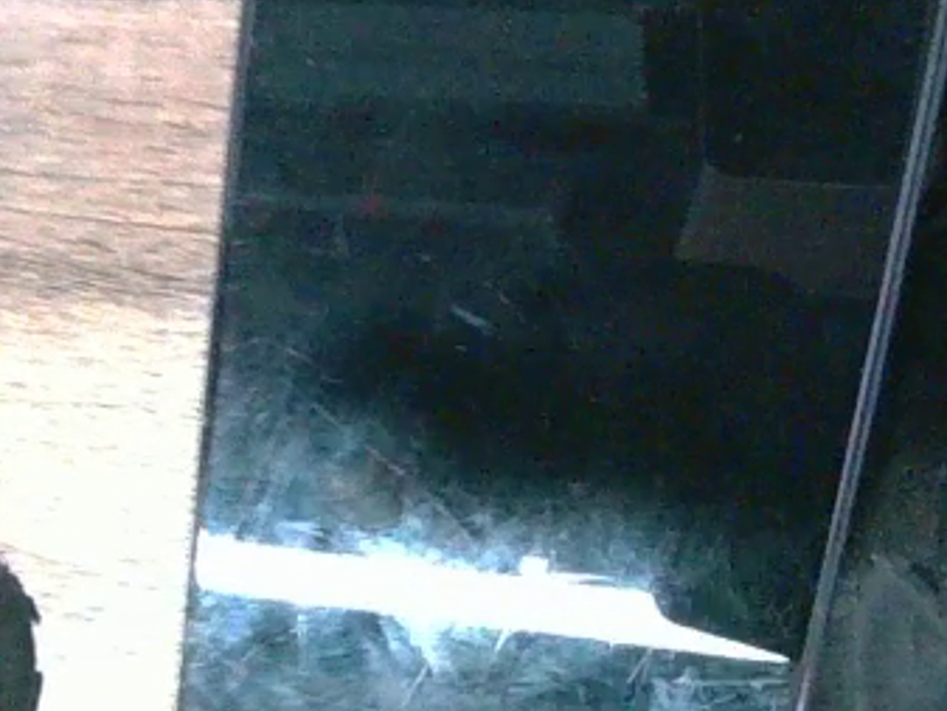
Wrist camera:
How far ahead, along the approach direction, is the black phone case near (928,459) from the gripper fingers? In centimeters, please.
1.6 cm

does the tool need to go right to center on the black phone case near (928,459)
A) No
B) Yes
B

